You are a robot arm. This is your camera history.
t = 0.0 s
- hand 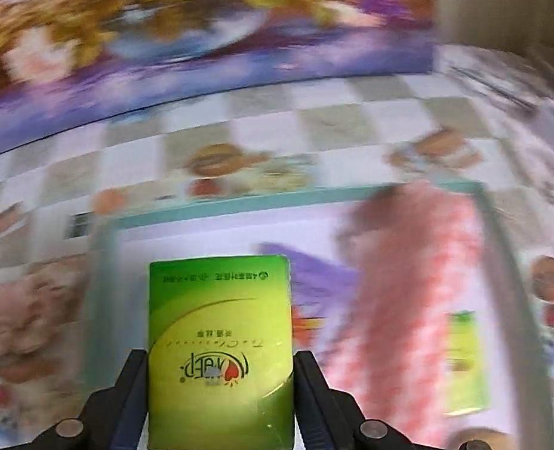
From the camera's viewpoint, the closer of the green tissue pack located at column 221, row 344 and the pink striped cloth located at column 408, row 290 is the green tissue pack.
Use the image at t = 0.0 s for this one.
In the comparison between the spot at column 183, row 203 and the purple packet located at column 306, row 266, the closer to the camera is the purple packet located at column 306, row 266.
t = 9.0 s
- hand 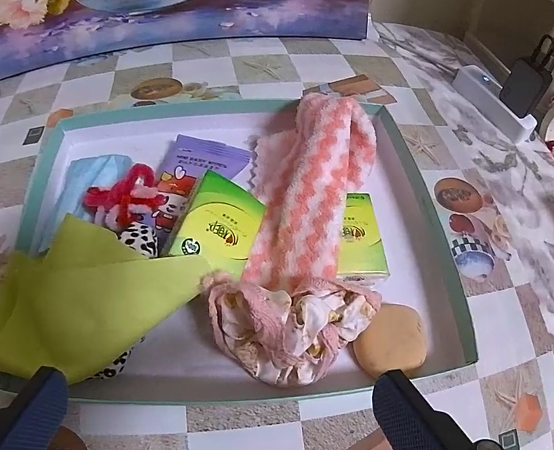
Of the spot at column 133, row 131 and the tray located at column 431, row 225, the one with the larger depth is the spot at column 133, row 131.
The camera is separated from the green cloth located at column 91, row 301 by 17.0 centimetres.
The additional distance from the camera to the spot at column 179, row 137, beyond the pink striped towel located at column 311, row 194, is 4.9 centimetres.
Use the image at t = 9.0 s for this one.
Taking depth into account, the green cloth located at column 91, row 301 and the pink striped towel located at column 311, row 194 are 14.5 centimetres apart.
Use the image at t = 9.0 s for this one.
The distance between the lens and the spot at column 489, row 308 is 24.3 centimetres.
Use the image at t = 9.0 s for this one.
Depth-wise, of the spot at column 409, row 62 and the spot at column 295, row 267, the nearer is the spot at column 295, row 267.
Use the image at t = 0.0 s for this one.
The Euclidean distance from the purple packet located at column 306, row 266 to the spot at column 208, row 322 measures 13.5 centimetres.
